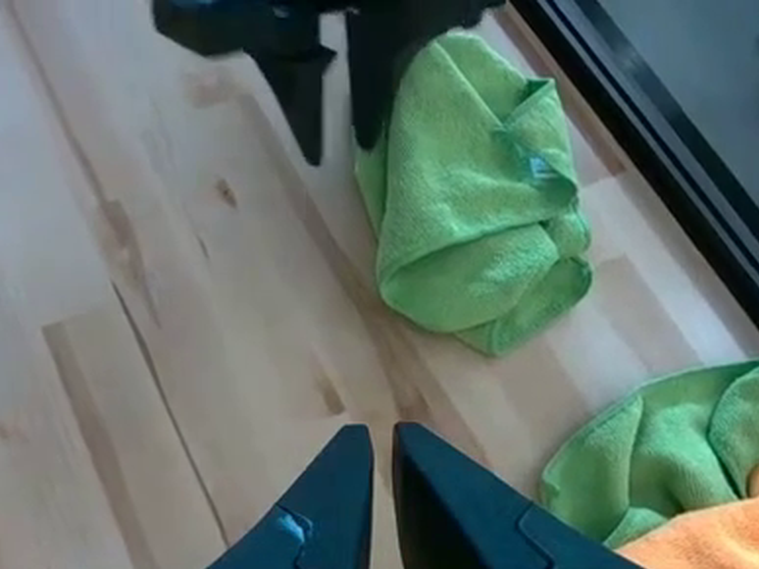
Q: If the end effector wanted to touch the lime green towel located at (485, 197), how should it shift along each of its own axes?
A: Should be 7.6 cm to the right, 1.0 cm up and 27.7 cm forward.
